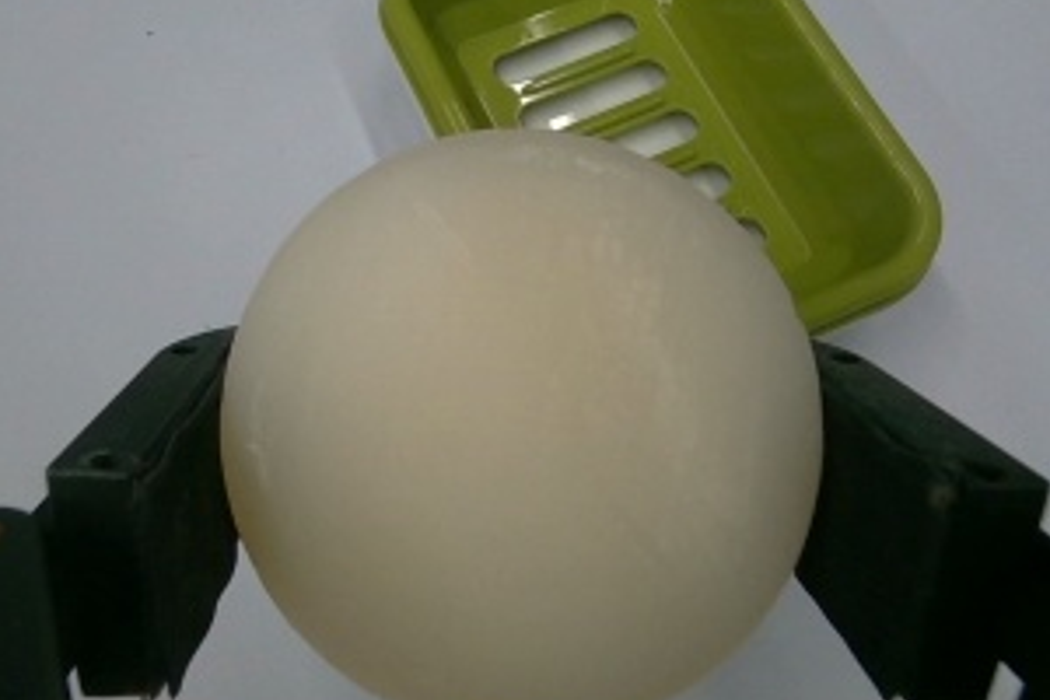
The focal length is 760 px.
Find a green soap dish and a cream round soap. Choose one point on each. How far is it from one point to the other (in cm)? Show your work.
Green soap dish: pixel (593, 15), depth ≈ 21.1 cm
Cream round soap: pixel (523, 400), depth ≈ 6.8 cm
Gap in the image plane ≈ 9.9 cm
Depth gap = 21.1 − 6.8 = 14.3 cm
Total distance = √(gap in the image plane² + depth gap²) = √(9.9² + 14.3²) = 17.4 cm
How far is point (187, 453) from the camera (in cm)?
7.2
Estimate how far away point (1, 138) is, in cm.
22.4
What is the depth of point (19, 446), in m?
0.19
